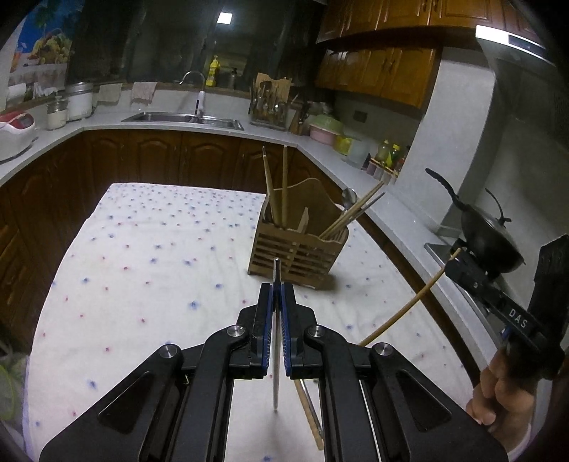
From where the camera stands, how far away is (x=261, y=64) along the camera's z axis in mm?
1477

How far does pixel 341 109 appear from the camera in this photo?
1714mm

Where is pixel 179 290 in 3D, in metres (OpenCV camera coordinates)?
(-0.153, 0.093, 0.323)

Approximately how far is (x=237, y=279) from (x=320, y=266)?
0.15 meters

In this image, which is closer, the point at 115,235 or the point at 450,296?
the point at 115,235

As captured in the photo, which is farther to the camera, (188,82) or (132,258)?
(188,82)

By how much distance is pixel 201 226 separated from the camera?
0.47 metres

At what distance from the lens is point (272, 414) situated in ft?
0.67

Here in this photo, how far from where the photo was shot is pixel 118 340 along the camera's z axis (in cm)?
21.6

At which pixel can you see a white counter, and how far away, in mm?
(106, 122), 944 mm

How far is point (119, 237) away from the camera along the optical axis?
36.6cm

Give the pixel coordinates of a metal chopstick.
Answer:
[276, 342]

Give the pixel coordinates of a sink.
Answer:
(185, 117)

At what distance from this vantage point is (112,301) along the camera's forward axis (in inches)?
10.22

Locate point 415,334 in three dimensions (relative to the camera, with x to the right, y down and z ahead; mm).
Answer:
(297, 212, 353)

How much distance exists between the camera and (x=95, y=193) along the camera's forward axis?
111.7 centimetres

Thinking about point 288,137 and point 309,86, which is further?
point 309,86

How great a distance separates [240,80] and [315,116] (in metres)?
0.72

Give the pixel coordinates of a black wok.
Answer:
(490, 234)

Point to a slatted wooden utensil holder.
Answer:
[298, 254]

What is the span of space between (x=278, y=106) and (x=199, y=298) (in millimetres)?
1539

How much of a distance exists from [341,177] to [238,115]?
1.12 m

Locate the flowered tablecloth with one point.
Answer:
(142, 270)
